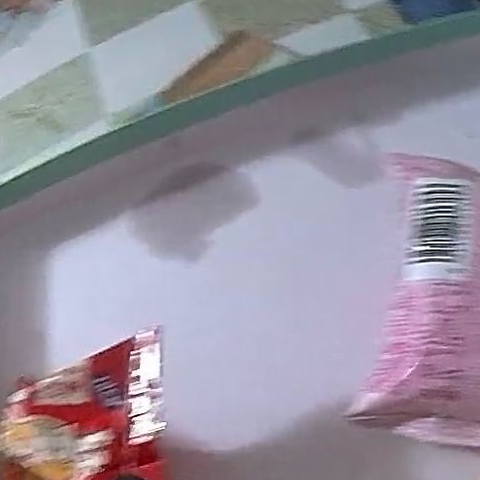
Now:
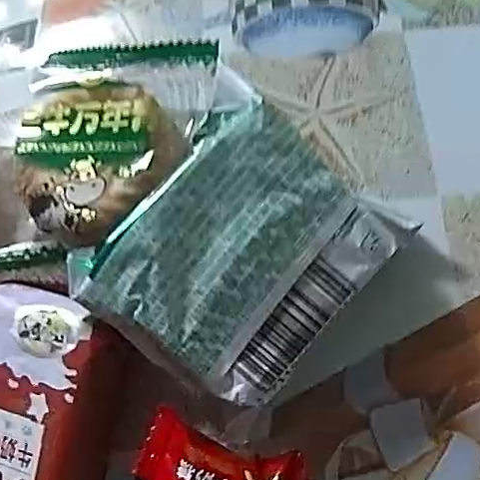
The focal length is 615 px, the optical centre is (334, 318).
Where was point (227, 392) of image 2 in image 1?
out of view
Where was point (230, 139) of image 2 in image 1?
out of view
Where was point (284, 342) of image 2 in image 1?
out of view
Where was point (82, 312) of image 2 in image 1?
out of view
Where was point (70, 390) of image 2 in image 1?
out of view
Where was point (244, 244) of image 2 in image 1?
out of view
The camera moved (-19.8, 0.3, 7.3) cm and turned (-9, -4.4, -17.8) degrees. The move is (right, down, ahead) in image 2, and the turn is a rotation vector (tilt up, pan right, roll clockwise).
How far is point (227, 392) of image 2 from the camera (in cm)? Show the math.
Same point in image 1: out of view, so can't triangulate
Estimated depth ≈ 14.0 cm
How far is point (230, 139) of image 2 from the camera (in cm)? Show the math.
Same point in image 1: out of view, so can't triangulate
Estimated depth ≈ 13.7 cm
